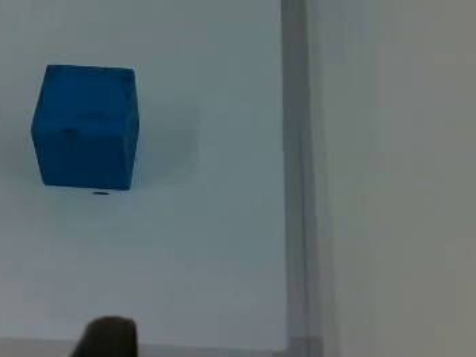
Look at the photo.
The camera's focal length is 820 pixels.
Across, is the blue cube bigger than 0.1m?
No
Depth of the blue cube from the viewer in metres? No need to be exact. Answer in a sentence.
The depth is 0.43m.
